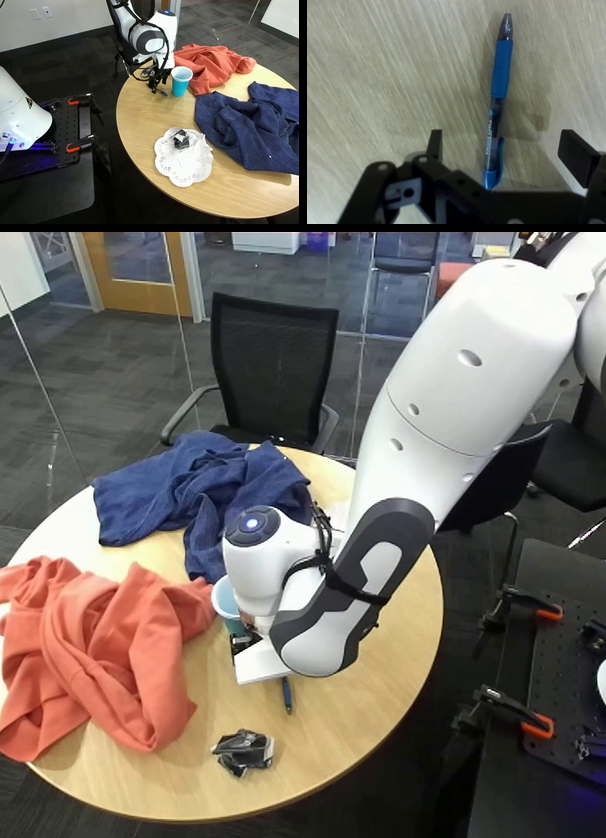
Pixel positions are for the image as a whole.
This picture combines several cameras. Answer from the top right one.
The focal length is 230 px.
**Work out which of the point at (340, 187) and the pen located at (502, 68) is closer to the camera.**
the pen located at (502, 68)

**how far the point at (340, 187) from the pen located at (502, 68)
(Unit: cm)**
approx. 16.4 centimeters

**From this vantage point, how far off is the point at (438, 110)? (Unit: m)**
approx. 0.167 meters

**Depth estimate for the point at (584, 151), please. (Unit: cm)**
approx. 13.0 centimeters

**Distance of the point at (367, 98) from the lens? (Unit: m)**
approx. 0.166 meters

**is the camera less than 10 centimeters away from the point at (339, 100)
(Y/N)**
N

